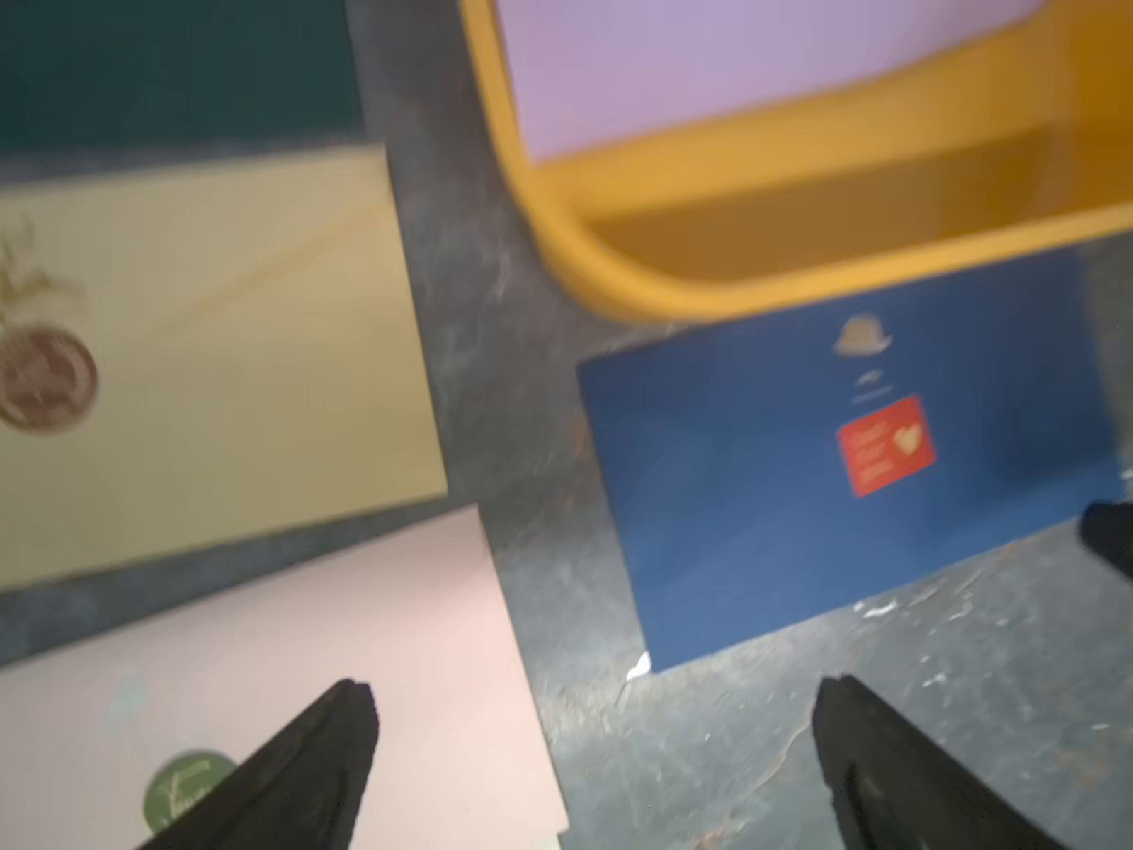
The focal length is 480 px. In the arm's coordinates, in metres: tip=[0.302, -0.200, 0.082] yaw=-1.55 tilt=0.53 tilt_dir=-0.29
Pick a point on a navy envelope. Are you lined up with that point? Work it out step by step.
Navy envelope: at (755, 541)
Where the gripper would land: (555, 586)
Gap right in the picture ≈ 0.076 m
Gap up in the picture ≈ 0.012 m
Picture right, in the arm's axes = (cos(yaw), sin(yaw)) = (cos(-1.55), sin(-1.55)) = (0.021, -1.000)
Picture up, in the arm's axes = (-sin(yaw), cos(yaw)) = (1.000, 0.021)
Move = gap right · picture right + gap up · picture up = 0.076 · (0.021, -1.000) + 0.012 · (1.000, 0.021) = (0.014, -0.076) m
New position = tip + move = (0.302, -0.200) + (0.014, -0.076) = (0.316, -0.276) m
Length of the move = √(0.014² + (-0.076)²) = 0.077 m
Lined up (within 0.02 m)? 0.077 ≥ 0.02, so no
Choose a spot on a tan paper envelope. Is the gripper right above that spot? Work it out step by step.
Tan paper envelope: at (231, 296)
Where the gripper would land: (555, 586)
Gap right in the picture ≈ -0.104 m
Gap up in the picture ≈ 0.092 m
Picture right, in the arm's axes = (cos(yaw), sin(yaw)) = (cos(-1.55), sin(-1.55)) = (0.021, -1.000)
Picture up, in the arm's axes = (-sin(yaw), cos(yaw)) = (1.000, 0.021)
Move = gap right · picture right + gap up · picture up = -0.104 · (0.021, -1.000) + 0.092 · (1.000, 0.021) = (0.090, 0.106) m
New position = tip + move = (0.302, -0.200) + (0.090, 0.106) = (0.392, -0.094) m
Length of the move = √(0.090² + 0.106²) = 0.139 m
Lined up (within 0.02 m)? 0.139 ≥ 0.02, so no
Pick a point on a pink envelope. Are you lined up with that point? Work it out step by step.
Pink envelope: at (47, 741)
Where the gripper would land: (555, 586)
Gap right in the picture ≈ -0.155 m
Gap up in the picture ≈ -0.036 m
Picture right, in the arm's axes = (cos(yaw), sin(yaw)) = (cos(-1.55), sin(-1.55)) = (0.021, -1.000)
Picture up, in the arm's axes = (-sin(yaw), cos(yaw)) = (1.000, 0.021)
Move = gap right · picture right + gap up · picture up = -0.155 · (0.021, -1.000) + (-0.036) · (1.000, 0.021) = (-0.039, 0.154) m
New position = tip + move = (0.302, -0.200) + (-0.039, 0.154) = (0.263, -0.046) m
Length of the move = √((-0.039)² + 0.154²) = 0.159 m
Lined up (within 0.02 m)? 0.159 ≥ 0.02, so no
